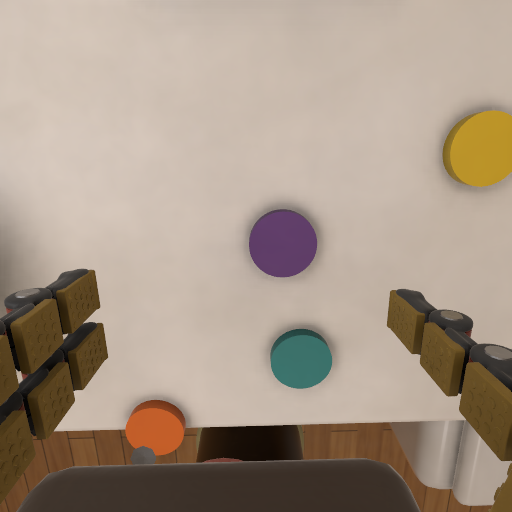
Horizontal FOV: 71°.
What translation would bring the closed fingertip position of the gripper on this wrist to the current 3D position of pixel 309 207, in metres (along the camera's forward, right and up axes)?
(0.088, 0.043, 0.060)

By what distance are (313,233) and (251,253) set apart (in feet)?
0.150

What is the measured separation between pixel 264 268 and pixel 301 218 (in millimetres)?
44

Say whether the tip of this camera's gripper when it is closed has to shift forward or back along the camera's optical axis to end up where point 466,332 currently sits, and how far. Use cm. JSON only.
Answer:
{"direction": "back", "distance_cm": 3.6}

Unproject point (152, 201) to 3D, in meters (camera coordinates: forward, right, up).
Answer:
(0.252, -0.073, 0.038)

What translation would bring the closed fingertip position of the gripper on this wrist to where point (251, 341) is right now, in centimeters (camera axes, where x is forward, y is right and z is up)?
(11.9, 0.1, -4.3)

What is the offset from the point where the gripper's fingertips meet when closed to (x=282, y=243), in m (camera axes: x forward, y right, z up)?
(0.085, 0.023, 0.034)

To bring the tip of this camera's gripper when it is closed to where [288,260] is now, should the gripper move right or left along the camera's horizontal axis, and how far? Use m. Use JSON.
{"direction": "right", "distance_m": 0.028}

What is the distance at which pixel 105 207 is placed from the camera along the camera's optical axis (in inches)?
9.96

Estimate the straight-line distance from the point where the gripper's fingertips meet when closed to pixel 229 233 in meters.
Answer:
0.103

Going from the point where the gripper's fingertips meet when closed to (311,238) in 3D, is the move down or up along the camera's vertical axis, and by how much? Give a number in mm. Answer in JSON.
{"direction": "up", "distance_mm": 38}

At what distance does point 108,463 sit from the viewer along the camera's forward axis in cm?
139.8

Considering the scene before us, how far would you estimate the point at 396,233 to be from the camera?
0.262 m

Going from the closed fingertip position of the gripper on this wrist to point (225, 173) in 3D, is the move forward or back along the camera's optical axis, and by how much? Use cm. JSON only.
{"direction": "forward", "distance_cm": 8.1}

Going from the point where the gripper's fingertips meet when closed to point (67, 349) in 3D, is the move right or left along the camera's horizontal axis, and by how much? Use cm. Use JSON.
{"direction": "left", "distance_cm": 7.0}

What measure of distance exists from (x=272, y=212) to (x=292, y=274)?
0.154 feet

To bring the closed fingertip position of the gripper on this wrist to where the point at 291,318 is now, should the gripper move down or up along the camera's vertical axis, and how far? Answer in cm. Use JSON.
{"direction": "down", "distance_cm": 2.3}

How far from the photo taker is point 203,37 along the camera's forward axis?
22.3cm

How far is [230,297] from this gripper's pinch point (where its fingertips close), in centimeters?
10.9

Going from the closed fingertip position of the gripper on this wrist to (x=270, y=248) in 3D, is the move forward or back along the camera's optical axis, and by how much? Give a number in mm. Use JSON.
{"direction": "forward", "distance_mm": 86}
